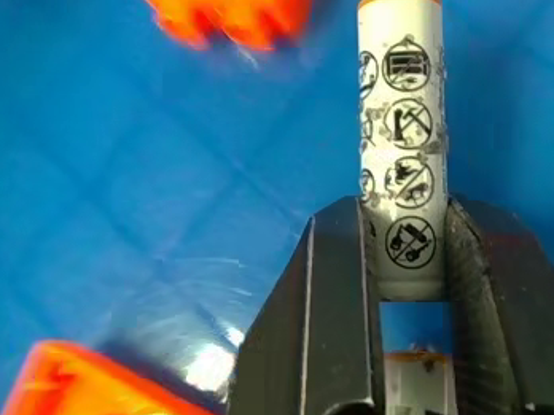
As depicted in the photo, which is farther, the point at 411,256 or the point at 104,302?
the point at 104,302

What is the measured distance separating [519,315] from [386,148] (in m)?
0.036

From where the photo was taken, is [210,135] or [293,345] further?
[210,135]

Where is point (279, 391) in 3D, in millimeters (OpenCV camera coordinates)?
(0, 18, 63)

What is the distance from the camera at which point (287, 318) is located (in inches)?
2.77

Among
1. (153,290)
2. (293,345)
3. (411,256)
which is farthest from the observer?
(153,290)

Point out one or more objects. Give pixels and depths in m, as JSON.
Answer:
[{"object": "battery", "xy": [398, 134], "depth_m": 0.094}]

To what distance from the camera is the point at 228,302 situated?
125 mm

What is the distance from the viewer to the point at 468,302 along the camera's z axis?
0.078 metres

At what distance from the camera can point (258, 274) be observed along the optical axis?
0.407 ft

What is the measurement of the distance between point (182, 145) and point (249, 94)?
0.060 feet

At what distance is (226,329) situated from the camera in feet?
0.404

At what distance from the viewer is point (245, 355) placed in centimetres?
6.8

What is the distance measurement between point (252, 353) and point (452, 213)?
0.128ft

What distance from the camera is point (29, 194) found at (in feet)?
0.487

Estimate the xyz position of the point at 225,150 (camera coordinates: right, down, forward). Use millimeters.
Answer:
(-11, -12, 133)

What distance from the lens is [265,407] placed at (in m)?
0.062
